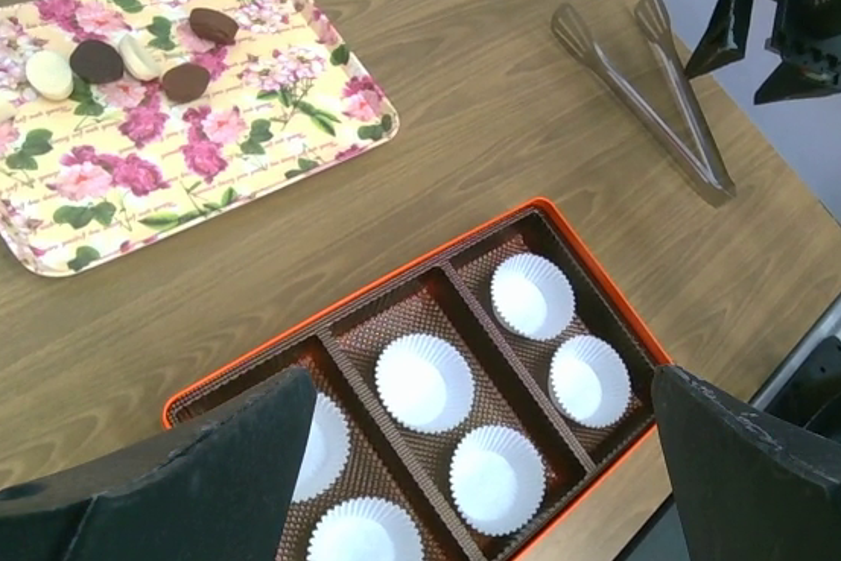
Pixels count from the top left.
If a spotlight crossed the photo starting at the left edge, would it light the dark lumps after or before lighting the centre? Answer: before
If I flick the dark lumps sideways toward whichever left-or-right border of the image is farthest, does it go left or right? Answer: right
